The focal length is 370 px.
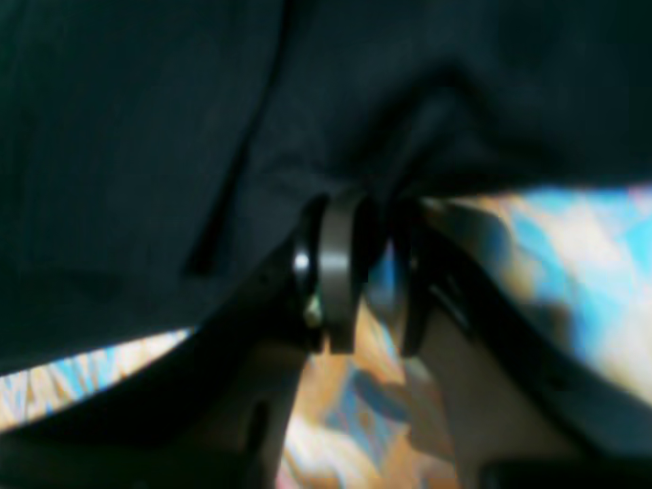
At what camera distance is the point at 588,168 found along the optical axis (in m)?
0.080

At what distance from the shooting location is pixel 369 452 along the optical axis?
124 millimetres

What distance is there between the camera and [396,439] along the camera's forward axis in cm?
11.7

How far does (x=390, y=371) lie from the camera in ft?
0.379

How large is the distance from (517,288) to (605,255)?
0.022 meters

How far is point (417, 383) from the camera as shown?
0.111m

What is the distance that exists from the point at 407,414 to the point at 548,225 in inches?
2.80

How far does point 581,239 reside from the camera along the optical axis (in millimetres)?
84

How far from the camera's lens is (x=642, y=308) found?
79 millimetres

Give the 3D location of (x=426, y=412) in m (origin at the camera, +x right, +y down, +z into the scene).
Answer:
(0.031, 0.052, 0.111)

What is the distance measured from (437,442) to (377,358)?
0.031m

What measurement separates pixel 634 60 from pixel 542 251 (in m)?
0.047

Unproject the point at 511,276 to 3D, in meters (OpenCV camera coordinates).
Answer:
(0.049, 0.009, 0.094)

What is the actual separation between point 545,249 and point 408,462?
0.079 meters

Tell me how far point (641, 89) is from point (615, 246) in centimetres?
3.6

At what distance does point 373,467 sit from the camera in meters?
0.123

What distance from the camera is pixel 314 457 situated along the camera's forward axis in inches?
5.35

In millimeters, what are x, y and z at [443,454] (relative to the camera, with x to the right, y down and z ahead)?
(36, 64, 110)
